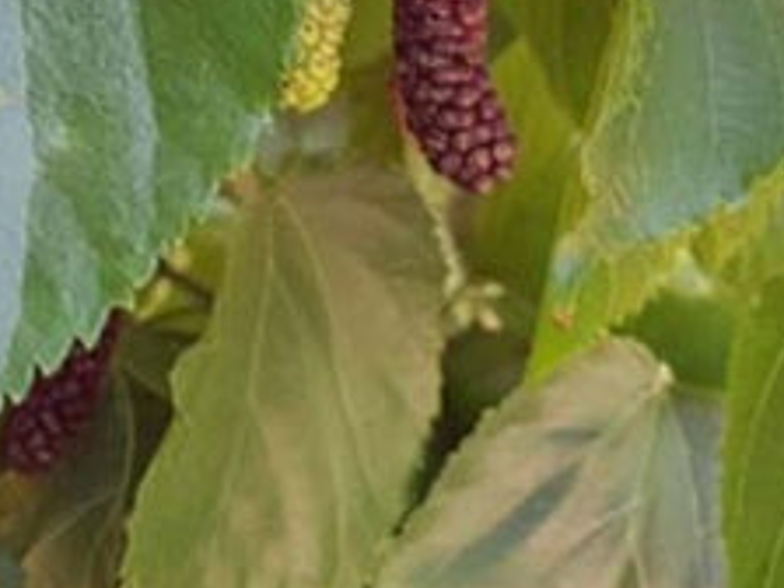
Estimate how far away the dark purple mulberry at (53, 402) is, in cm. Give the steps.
Edges: (124, 320), (2, 463)
Physical size ≈ 3.7 cm
Apparent size = √((124 - 2)² + (463 - 320)²) = 188 px
Focal length ≈ 2500 px
Depth = focal length · physical size / apparent size = 2500 · 3.7 / 188 = 49.2 cm
